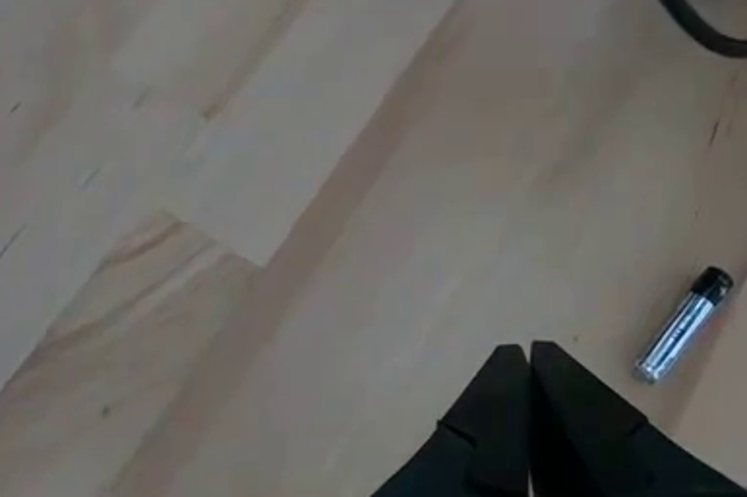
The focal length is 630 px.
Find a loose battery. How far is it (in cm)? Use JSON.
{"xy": [682, 321], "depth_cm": 19.9}
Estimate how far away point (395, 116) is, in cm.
22.3
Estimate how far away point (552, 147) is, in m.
0.22
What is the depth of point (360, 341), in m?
0.20
